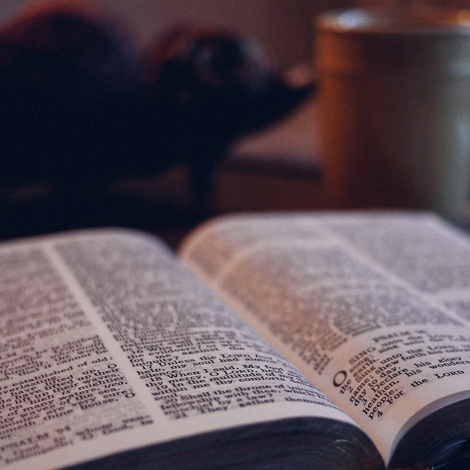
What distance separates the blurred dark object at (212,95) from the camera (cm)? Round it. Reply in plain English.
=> From the viewpoint of this photo, the blurred dark object at (212,95) is 42 cm away.
